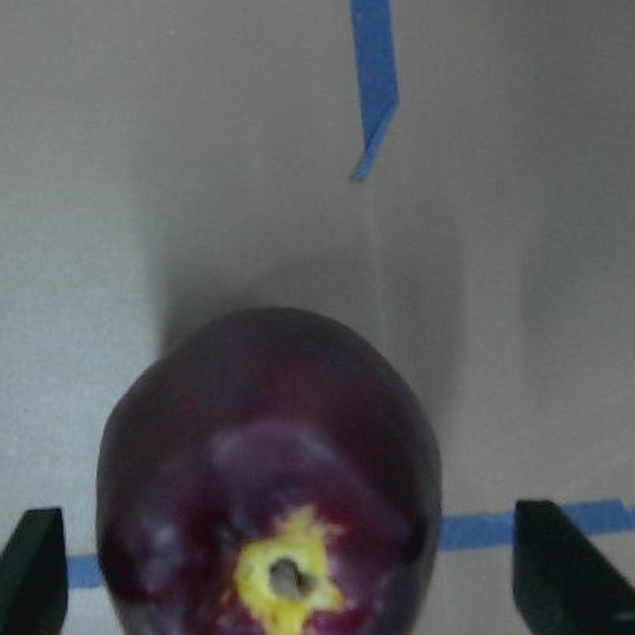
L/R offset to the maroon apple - Left by 0.005m
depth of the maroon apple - 0.130m
